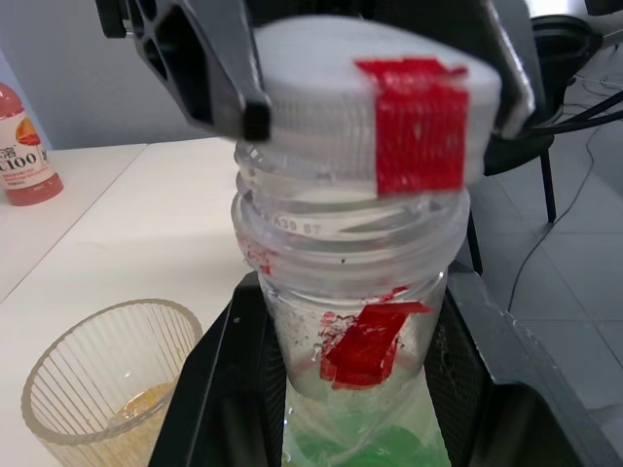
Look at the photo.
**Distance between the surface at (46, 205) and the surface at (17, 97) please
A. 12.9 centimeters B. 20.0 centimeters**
A.

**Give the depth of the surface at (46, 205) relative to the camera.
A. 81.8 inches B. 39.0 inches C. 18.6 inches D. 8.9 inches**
C.

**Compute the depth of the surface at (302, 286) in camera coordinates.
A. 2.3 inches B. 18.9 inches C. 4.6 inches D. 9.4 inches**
A.

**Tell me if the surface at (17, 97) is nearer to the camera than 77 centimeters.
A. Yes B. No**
A.

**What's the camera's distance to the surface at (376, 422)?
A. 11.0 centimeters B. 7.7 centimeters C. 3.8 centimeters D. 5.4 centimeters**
B.

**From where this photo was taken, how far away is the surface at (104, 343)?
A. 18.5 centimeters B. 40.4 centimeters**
A.

